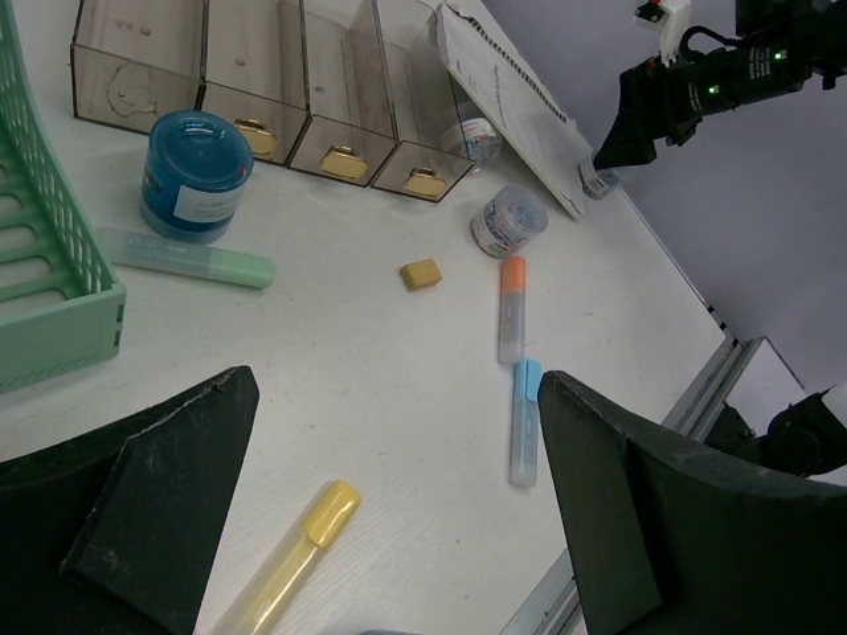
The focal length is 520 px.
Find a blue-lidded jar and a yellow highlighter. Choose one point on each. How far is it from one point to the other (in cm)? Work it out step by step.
Blue-lidded jar: pixel (199, 168), depth ~ 32.7 cm
Yellow highlighter: pixel (271, 589), depth ~ 30.2 cm
Offset in the image plane ~ 25.9 cm
Depth offset = 32.7 - 30.2 = 2.5 cm
Total distance = sqrt(offset in the image plane**2 + depth offset**2) = sqrt(25.9**2 + 2.5**2) = 26.0 cm
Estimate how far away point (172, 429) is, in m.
0.102
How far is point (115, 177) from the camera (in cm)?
37.1
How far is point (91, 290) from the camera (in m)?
0.304
